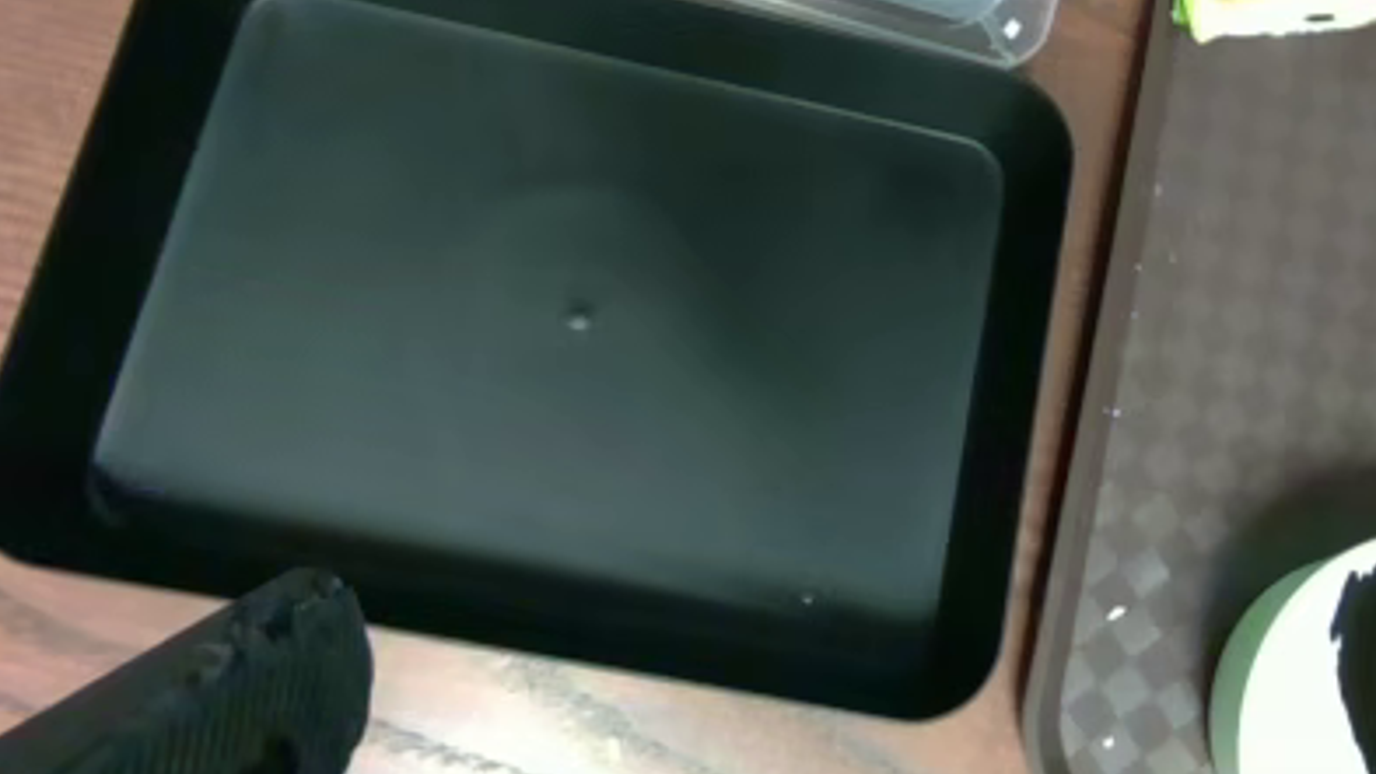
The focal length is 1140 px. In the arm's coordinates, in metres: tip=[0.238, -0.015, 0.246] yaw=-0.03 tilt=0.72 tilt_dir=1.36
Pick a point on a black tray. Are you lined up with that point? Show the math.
Black tray: at (530, 327)
Where the gripper would land if lowered vertically: (709, 541)
Gap right in the picture ≈ -0.056 m
Gap up in the picture ≈ 0.061 m
Picture right, in the arm's axes = (cos(yaw), sin(yaw)) = (cos(-0.03), sin(-0.03)) = (1.000, -0.030)
Picture up, in the arm's axes = (-sin(yaw), cos(yaw)) = (0.030, 1.000)
Move = gap right × picture right + gap up × picture up = -0.056 × (1.000, -0.030) + 0.061 × (0.030, 1.000) = (-0.054, 0.063) m
New position = tip + move = (0.238, -0.015) + (-0.054, 0.063) = (0.184, 0.048) m
Distance to move = √((-0.054)² + 0.063²) = 0.083 m
Lined up (within 0.02 m)? 0.083 ≥ 0.02, so no
